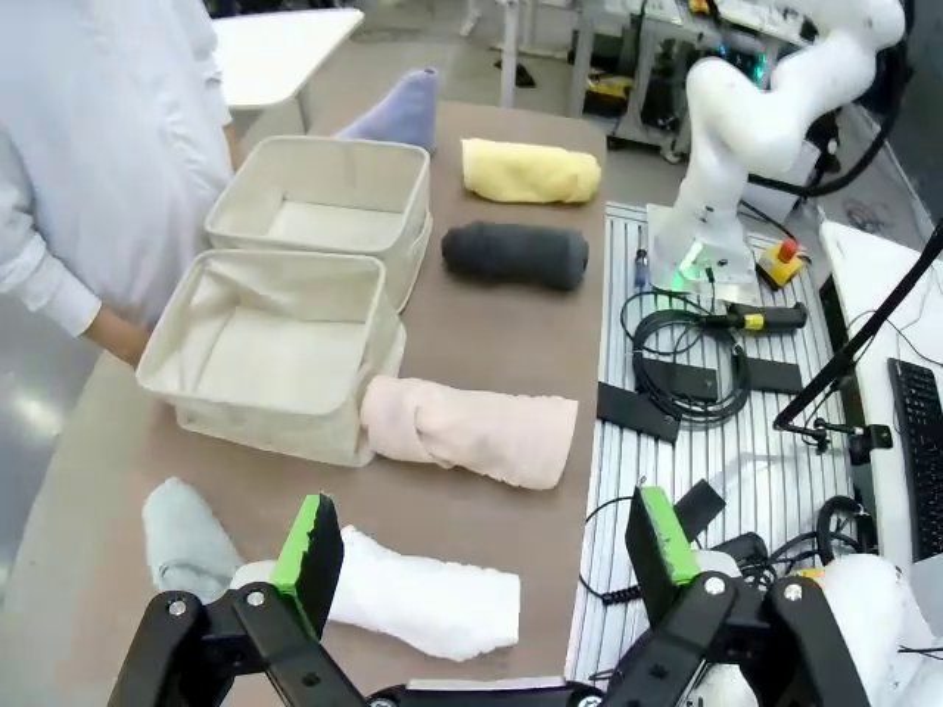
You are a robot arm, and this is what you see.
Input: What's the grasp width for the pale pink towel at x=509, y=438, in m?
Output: 0.084 metres
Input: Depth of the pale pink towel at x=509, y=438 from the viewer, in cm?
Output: 56.9 centimetres
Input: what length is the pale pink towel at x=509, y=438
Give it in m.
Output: 0.236 metres
